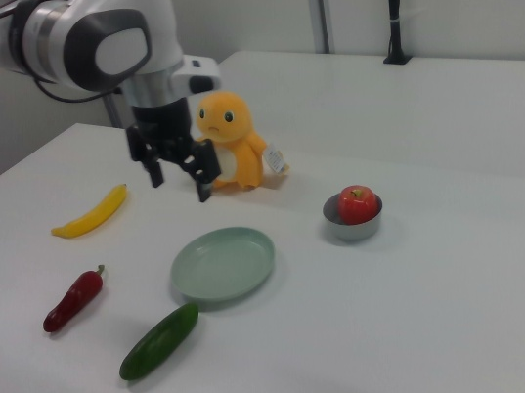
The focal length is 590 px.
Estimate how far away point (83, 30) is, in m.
0.64
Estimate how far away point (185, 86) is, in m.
0.78
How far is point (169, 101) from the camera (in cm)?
77.3
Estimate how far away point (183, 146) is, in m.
0.82
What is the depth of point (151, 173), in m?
0.90
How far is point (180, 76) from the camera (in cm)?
76.4
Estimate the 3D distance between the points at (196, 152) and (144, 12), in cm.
20.1
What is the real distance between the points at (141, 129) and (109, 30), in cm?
18.4
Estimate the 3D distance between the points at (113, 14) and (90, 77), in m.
0.08
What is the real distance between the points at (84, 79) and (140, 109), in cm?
13.8
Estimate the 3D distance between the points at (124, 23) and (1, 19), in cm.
14.5
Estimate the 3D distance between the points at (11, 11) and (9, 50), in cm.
4.4
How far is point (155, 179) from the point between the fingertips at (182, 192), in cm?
4.7
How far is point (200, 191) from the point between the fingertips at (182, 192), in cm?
5.5
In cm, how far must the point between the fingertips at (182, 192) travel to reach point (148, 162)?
6.7
